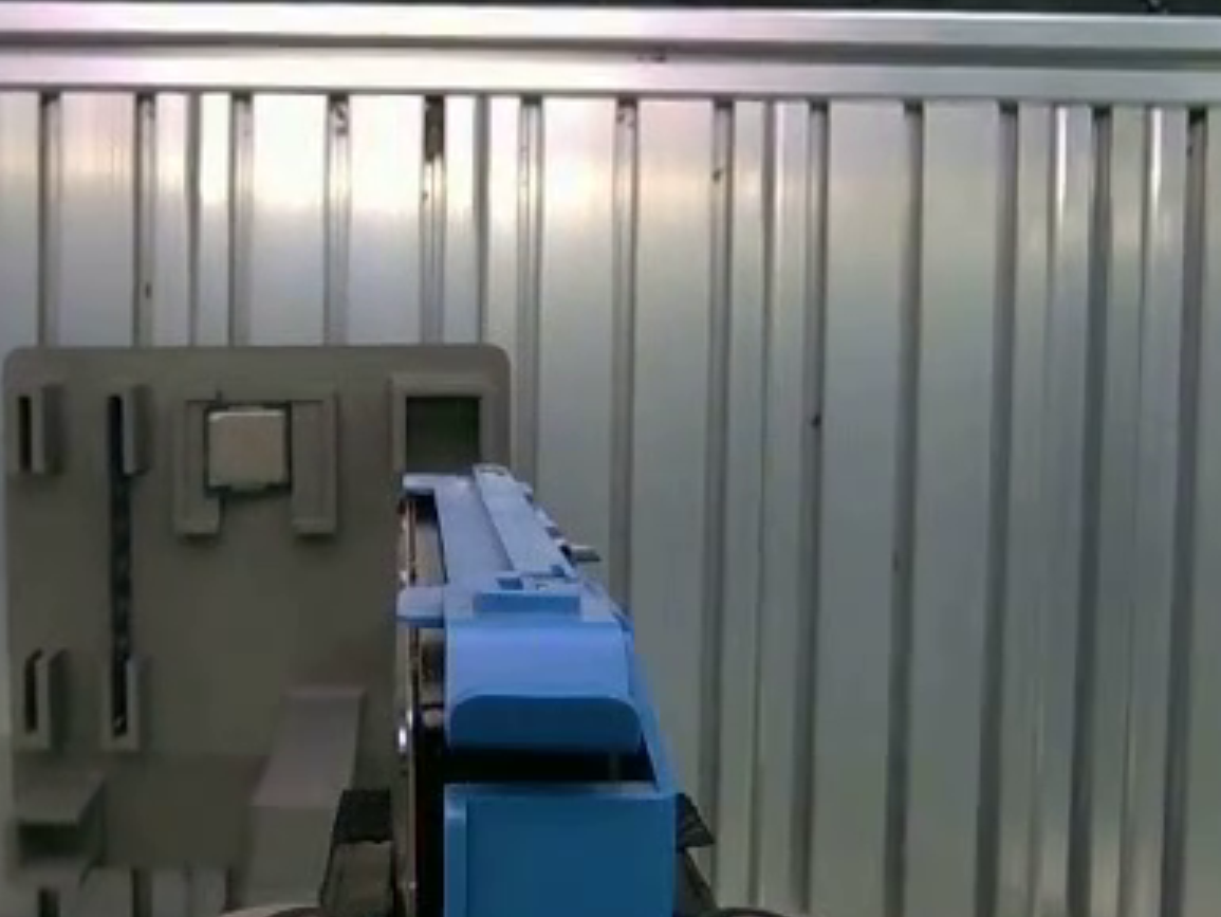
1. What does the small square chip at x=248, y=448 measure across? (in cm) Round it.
3 centimetres.
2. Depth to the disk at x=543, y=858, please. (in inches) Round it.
4 inches.
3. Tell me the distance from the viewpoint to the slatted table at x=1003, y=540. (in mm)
529 millimetres.
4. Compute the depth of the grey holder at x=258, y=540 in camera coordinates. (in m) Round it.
0.52 metres.
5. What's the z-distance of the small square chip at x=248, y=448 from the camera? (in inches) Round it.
20 inches.
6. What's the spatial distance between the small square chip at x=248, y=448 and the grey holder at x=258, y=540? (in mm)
39 millimetres.
